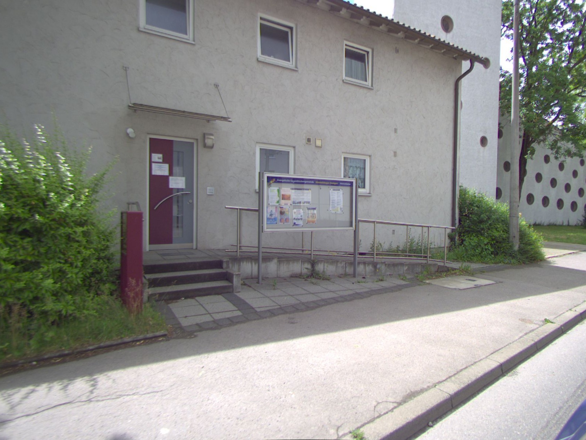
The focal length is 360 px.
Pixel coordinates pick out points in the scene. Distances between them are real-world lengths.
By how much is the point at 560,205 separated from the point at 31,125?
39147 mm

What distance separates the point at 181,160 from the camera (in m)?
7.37

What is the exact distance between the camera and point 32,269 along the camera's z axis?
3.66 metres

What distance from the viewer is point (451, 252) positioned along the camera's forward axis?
1028cm

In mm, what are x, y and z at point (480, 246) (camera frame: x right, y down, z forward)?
(5405, 734, 10265)

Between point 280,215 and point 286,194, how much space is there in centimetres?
37

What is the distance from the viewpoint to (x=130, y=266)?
4.22 metres

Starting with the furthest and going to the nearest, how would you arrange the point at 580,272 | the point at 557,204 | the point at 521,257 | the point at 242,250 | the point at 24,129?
the point at 557,204 > the point at 521,257 > the point at 580,272 > the point at 242,250 > the point at 24,129

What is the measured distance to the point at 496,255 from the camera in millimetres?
10434

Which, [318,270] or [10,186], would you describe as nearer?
[10,186]

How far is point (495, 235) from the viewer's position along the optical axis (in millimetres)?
10660

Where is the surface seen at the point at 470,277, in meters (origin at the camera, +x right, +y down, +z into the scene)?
(3.84, 1.20, 7.72)

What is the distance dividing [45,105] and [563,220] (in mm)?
39479

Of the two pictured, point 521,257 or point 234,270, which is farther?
point 521,257

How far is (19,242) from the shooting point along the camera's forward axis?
11.6 ft

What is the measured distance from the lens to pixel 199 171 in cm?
736

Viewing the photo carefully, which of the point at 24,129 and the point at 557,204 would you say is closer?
the point at 24,129

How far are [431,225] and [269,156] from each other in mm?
4972

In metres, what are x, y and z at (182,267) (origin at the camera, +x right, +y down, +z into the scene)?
(-1.75, 0.72, 5.88)

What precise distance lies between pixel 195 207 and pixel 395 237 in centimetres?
563

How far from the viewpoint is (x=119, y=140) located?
6.63 meters

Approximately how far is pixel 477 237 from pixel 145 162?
356 inches

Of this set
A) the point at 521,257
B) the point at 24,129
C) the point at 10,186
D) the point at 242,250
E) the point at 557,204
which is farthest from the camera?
the point at 557,204
